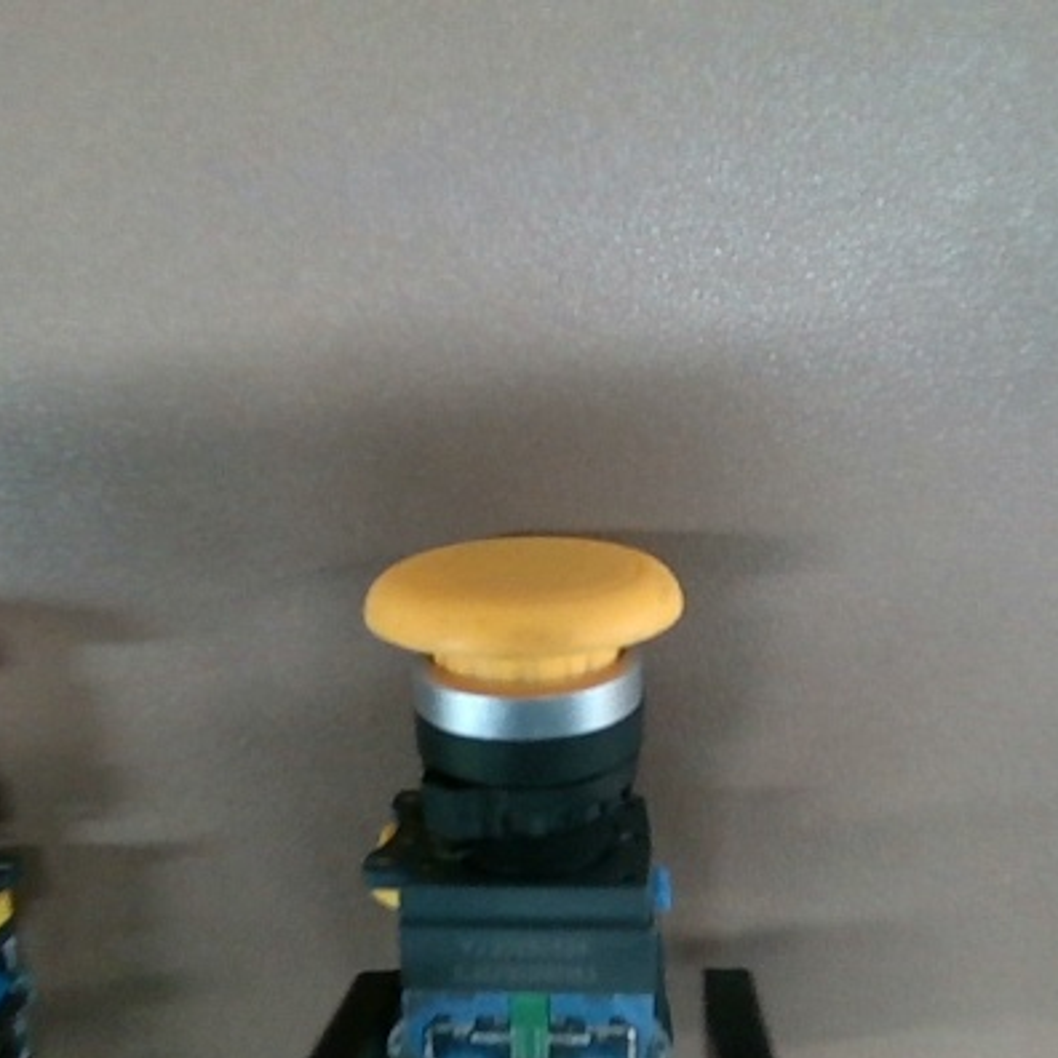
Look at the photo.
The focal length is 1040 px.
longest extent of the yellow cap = 0.038 metres.
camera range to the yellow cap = 0.121 metres.
